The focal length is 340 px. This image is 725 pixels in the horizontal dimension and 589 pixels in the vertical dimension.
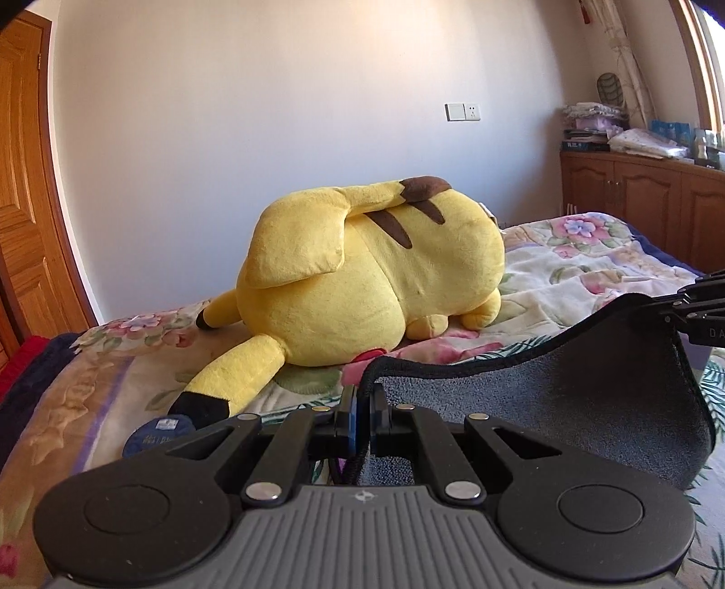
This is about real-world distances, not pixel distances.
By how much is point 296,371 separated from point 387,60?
1352mm

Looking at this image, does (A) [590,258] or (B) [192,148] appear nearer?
(A) [590,258]

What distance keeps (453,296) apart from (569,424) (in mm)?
274

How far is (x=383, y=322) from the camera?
40.9cm

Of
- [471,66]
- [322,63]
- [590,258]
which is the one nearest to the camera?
[590,258]

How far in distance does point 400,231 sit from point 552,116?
1566 mm

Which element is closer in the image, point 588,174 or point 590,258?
point 590,258

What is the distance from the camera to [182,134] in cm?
107.5

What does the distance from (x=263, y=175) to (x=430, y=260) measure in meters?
1.060

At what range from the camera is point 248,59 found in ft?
3.304

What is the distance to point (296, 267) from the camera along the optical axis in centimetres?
34.7

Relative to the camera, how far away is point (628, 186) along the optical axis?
104.2cm

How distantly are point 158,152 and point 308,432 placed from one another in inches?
57.84

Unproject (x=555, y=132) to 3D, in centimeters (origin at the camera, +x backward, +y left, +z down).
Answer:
(-135.0, -97.7, -93.6)

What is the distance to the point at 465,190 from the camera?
1413mm

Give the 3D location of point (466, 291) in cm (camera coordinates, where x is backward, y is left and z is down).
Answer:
(-43.5, -13.5, -3.0)

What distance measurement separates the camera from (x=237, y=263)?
1347mm

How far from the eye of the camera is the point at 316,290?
0.374 metres

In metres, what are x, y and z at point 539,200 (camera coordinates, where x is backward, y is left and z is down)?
(-1.486, -0.884, -0.577)

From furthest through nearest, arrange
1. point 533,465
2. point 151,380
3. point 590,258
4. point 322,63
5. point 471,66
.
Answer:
point 471,66 → point 322,63 → point 590,258 → point 151,380 → point 533,465

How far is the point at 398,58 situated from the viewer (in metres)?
1.121

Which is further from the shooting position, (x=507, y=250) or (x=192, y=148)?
(x=192, y=148)

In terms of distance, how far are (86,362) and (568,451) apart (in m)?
0.639
